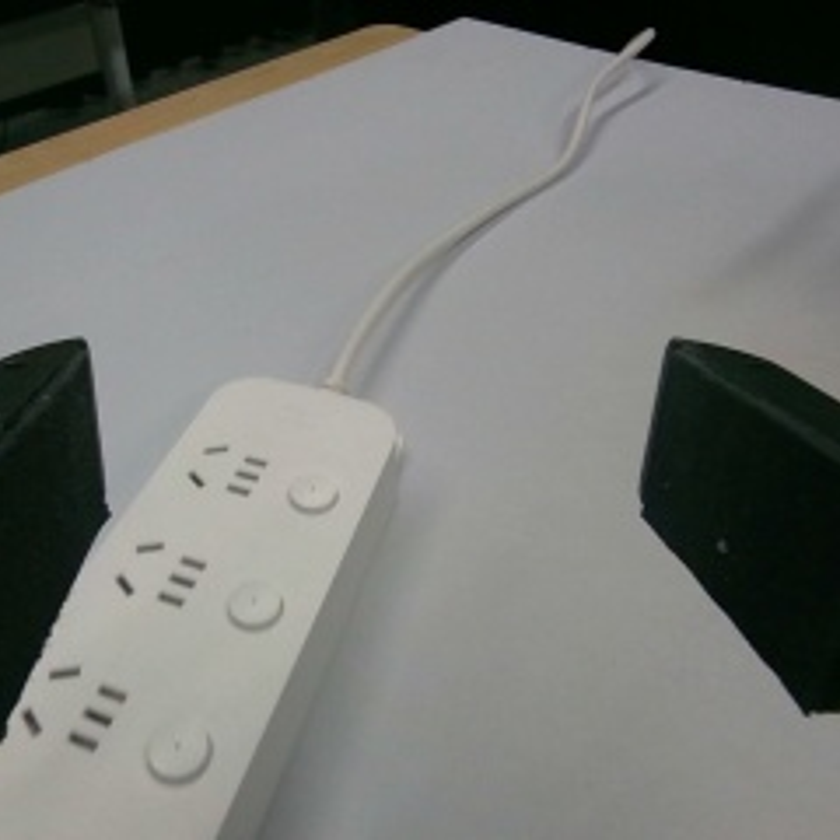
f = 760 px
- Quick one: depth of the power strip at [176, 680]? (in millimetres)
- 192 millimetres.
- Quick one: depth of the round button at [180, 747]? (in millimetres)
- 178 millimetres.
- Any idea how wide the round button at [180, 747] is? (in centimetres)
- 1.5 centimetres.
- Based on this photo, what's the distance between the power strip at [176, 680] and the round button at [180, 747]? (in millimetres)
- 18 millimetres.
